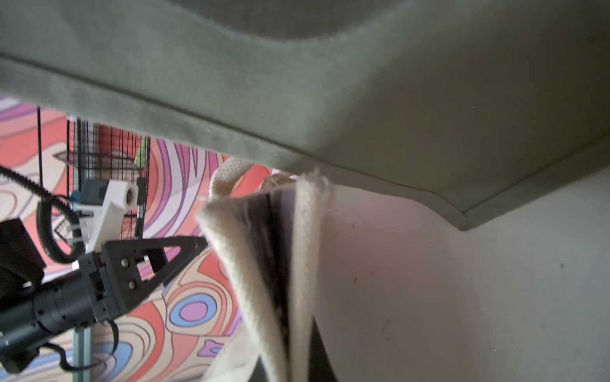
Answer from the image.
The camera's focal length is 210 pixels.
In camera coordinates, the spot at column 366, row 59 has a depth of 6.1 cm.
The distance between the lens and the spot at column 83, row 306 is 22.4 cm.
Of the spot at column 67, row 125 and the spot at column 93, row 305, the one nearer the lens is the spot at column 93, row 305.
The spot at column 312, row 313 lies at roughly 6.2 cm from the camera.
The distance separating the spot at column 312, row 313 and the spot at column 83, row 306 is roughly 29.1 cm.
